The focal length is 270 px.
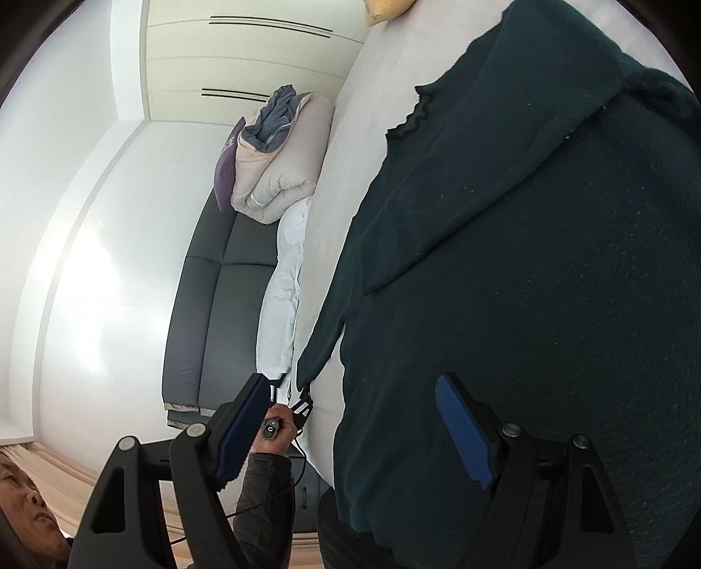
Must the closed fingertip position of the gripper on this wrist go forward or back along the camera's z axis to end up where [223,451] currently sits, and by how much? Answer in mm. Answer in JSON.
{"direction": "back", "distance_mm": 65}

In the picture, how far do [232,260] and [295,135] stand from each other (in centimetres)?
80.9

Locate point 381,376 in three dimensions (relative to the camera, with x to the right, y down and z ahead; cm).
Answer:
(3.2, 7.6, 27.1)

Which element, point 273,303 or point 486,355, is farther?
point 273,303

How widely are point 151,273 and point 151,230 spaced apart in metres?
0.343

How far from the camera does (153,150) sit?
1.618m

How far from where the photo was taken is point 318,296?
0.688 meters

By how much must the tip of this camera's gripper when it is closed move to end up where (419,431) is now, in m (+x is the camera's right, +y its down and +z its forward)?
(0.054, 0.067, 0.063)

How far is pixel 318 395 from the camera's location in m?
0.514

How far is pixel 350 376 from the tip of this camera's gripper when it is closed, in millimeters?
236

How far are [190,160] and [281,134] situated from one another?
1322 mm

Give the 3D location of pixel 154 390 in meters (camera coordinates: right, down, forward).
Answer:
(-1.188, 0.533, 1.248)

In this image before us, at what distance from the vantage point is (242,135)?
3.166 ft

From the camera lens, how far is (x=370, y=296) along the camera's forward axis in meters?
0.327

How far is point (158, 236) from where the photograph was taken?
1.495m

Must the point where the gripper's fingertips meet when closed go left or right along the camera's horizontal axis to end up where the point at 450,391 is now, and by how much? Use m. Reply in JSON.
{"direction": "right", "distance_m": 0.038}

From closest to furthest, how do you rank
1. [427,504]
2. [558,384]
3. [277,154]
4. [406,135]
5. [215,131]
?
[558,384] < [427,504] < [406,135] < [277,154] < [215,131]

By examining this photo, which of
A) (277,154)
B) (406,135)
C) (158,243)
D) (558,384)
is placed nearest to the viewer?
(558,384)

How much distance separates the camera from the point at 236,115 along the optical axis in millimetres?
1845

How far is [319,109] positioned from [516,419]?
1465mm

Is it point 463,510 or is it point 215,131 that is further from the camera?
point 215,131

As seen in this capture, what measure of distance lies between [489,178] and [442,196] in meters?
0.056

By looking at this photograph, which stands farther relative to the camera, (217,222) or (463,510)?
(217,222)

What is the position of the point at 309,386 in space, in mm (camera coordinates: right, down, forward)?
(-94, 191, 588)

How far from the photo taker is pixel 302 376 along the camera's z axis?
607 millimetres

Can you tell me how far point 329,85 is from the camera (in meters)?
1.627

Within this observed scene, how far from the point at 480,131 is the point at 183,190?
215.4 centimetres
